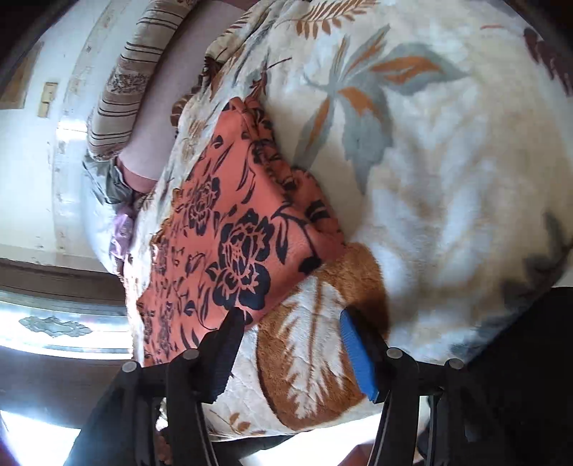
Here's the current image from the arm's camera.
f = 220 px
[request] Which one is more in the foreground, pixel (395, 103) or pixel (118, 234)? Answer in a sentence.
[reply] I'd say pixel (395, 103).
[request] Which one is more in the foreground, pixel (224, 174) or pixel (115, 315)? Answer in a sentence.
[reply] I'd say pixel (224, 174).
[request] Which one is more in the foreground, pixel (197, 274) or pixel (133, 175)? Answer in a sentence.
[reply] I'd say pixel (197, 274).
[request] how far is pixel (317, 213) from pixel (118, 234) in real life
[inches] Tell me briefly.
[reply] Close to 34 inches.
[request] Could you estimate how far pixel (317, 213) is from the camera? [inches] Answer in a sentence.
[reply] I'd estimate 5 inches.
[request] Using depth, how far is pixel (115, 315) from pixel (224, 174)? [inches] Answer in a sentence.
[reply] That's roughly 56 inches.
